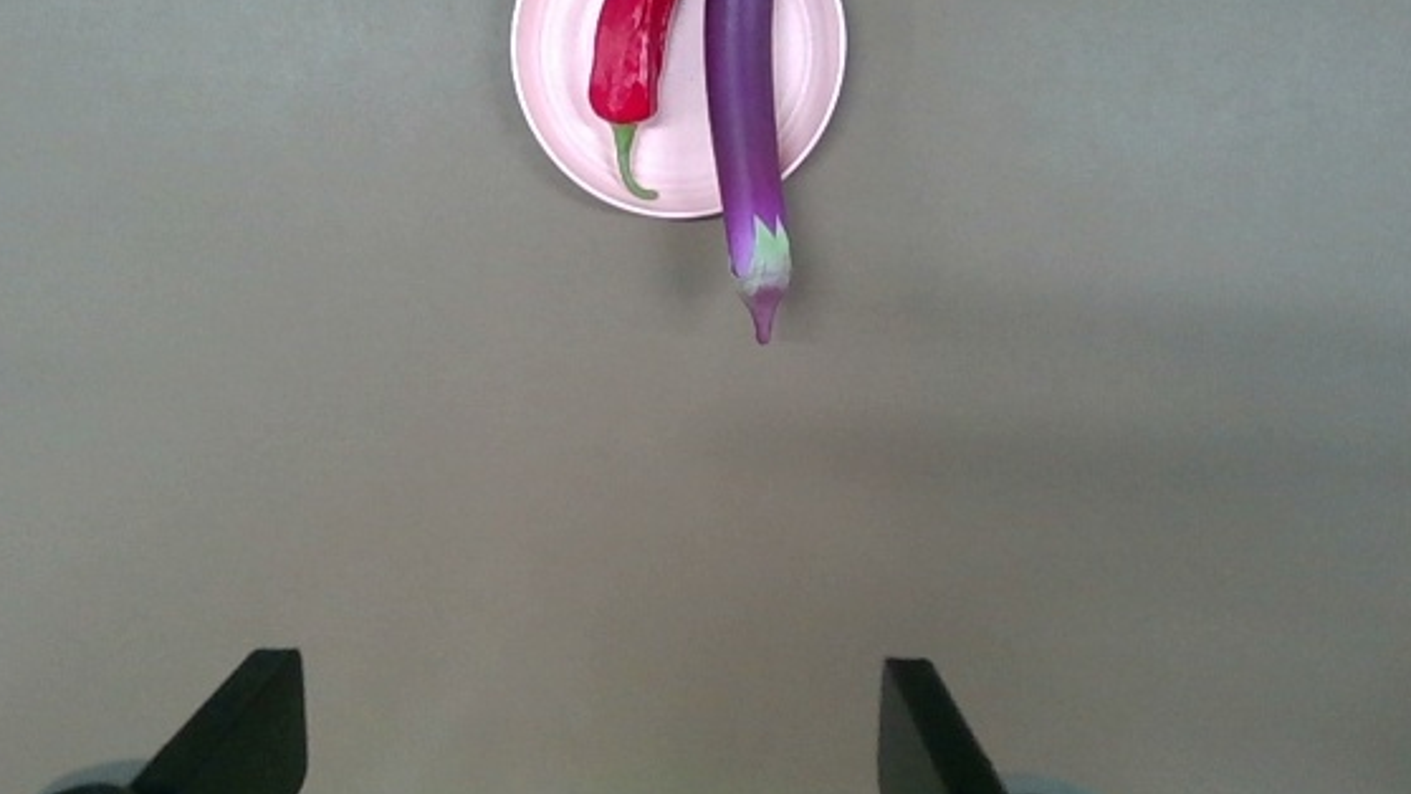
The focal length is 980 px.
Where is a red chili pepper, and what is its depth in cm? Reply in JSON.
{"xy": [633, 29], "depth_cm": 56.6}
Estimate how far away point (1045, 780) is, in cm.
71.3
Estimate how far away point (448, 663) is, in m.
0.686
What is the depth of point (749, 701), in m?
0.696
